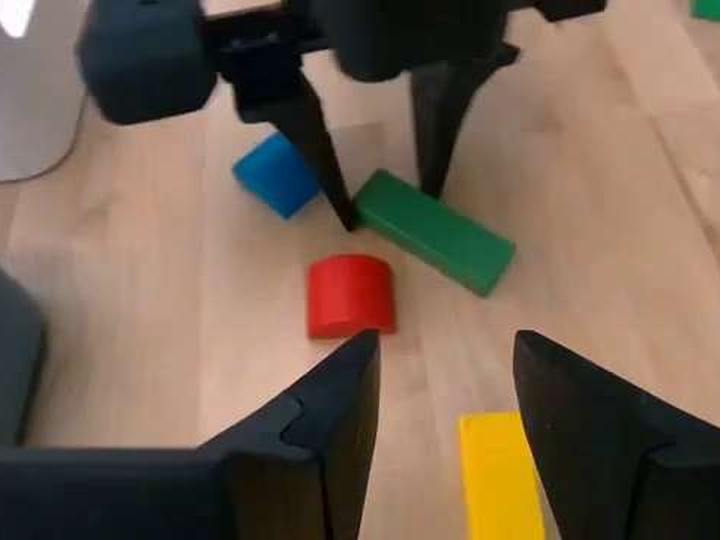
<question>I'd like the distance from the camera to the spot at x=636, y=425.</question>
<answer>It's 60mm away.</answer>
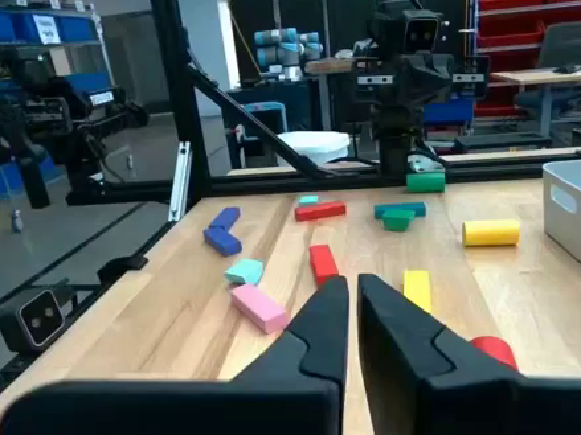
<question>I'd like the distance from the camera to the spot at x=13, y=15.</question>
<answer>It's 3133mm away.</answer>
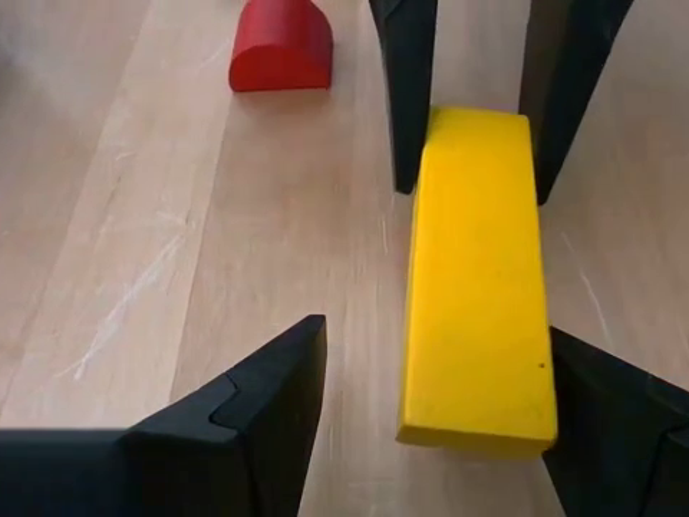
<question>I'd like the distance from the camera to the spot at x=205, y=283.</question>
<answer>It's 145mm away.</answer>
